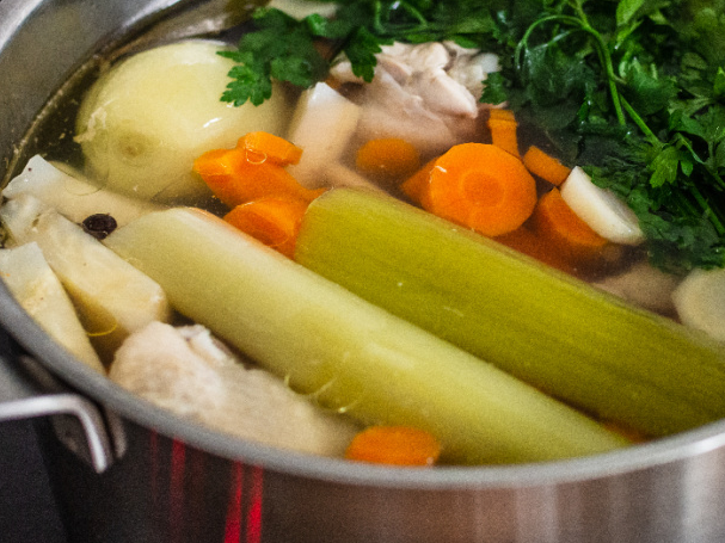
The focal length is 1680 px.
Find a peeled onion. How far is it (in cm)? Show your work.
Position in the image: (166, 121)
Opposite edges: (83, 152), (278, 87)
Size in the image = sqrt((278 - 83)^2 + (152 - 87)^2) = 206 px
Physical size: about 5.5 cm
Distance = focal length * physical size / size in the image = 1680 * 5.5 / 206 = 44.9 cm
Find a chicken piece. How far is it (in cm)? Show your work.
Position in the image: (225, 392)
Opposite edges: (122, 346), (349, 442)
Size in the image = sqrt((349 - 122)^2 + (442 - 346)^2) = 246 px
Physical size: about 5.5 cm
Distance = focal length * physical size / size in the image = 1680 * 5.5 / 246 = 37.6 cm
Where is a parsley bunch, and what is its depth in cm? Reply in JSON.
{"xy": [595, 88], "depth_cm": 45.0}
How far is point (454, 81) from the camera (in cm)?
45.5
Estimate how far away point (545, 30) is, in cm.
46.7
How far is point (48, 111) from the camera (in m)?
0.447
